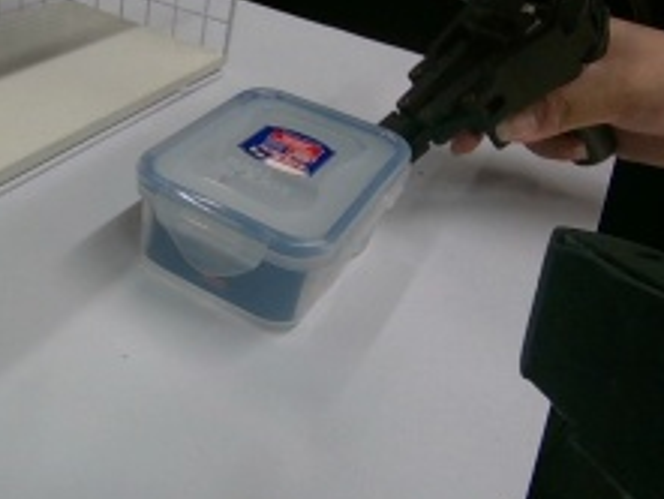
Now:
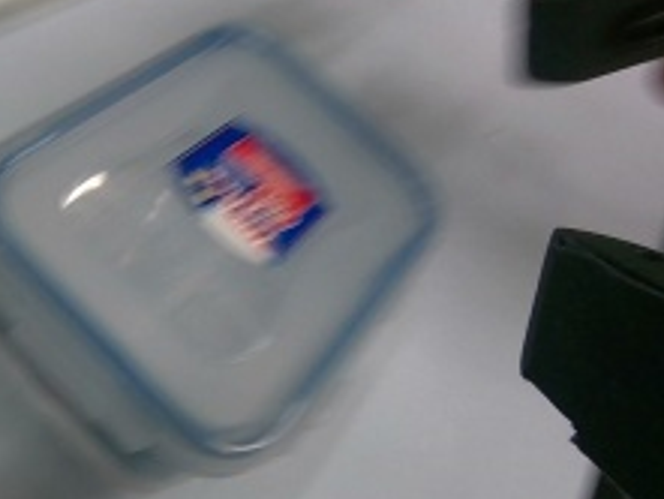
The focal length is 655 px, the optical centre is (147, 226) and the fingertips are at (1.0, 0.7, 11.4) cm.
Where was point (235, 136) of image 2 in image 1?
[271, 130]
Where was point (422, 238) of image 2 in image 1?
[394, 159]
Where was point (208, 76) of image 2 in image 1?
[249, 110]
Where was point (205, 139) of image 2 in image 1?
[255, 133]
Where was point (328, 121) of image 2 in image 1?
[321, 118]
